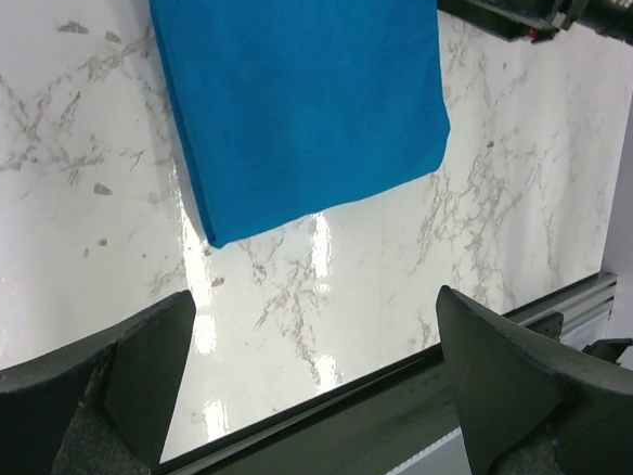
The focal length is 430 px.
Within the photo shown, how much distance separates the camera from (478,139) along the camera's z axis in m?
0.46

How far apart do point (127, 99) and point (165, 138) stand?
32 millimetres

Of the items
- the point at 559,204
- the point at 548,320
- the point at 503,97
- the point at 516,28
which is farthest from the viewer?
the point at 548,320

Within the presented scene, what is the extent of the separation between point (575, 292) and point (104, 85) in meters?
0.72

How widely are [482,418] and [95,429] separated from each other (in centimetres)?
9.0

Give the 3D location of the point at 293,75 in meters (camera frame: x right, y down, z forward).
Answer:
(-0.016, -0.111, 0.293)

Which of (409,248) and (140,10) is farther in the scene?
(409,248)

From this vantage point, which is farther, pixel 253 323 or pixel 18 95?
pixel 253 323

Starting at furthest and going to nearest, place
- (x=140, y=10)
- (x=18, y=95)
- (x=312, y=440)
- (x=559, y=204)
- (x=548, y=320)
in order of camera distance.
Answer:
(x=548, y=320), (x=559, y=204), (x=312, y=440), (x=140, y=10), (x=18, y=95)

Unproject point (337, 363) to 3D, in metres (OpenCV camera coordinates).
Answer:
(0.021, 0.124, 0.414)

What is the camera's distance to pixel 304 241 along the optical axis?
360 mm

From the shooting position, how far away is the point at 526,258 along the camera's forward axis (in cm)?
57.5

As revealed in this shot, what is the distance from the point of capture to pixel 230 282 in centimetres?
32.9

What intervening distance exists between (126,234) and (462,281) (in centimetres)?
37.6

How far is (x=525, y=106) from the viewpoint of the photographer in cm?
49.7

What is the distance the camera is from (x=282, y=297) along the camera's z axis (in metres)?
0.36

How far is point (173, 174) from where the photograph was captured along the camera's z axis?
0.943ft

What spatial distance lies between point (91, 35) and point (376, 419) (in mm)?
432

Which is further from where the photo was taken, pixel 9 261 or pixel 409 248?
pixel 409 248

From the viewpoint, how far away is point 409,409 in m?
0.49

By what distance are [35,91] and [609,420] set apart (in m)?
0.29

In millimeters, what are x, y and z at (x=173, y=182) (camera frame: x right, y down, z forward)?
(-97, -37, 289)

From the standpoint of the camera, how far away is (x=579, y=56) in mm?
542
